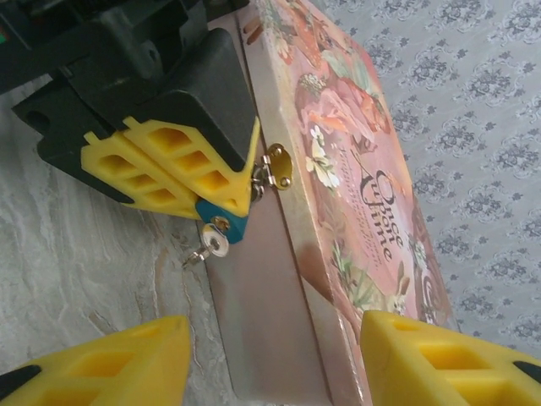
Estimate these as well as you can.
### Estimate the distance between the camera and the key at (214, 244). In centimetres, please. Roughly is fine. Don't use digits.
Fourteen centimetres.

### How far off is the point at (427, 273) from whoever took this picture, in centimetres? Roughly is fine. Don't use digits.
Twenty-five centimetres.

### depth from camera for the point at (150, 109)
In centimetres, please. Roughly is fine. Don't use digits.
Eight centimetres.

### Which sits in front relative to the camera, the point at (433, 192) or the point at (193, 293)?
The point at (193, 293).

### How much distance separates the camera from the point at (416, 56), in centimetres? Roughly is fine. Don't use digits.
Fifty-two centimetres.

### Distance of the point at (170, 382) from the lens, in centimetres? Roughly is fine. Don't use digits.
Eight centimetres.

